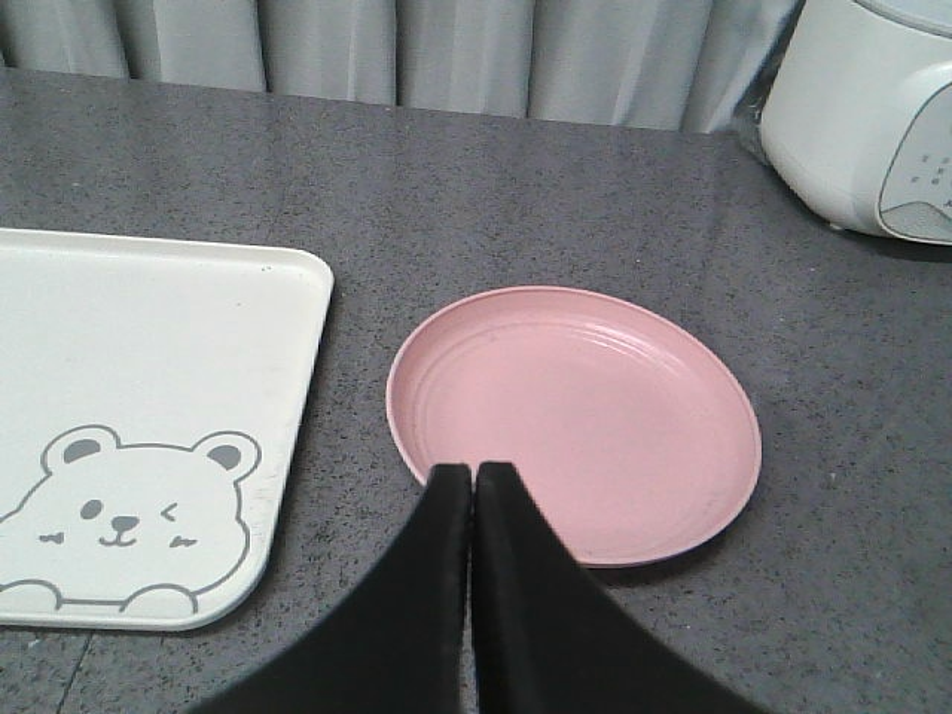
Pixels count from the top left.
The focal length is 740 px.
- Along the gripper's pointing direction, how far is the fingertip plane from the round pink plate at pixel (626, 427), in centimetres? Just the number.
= 25.9
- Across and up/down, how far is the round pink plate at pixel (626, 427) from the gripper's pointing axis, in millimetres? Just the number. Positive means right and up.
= (87, -122)
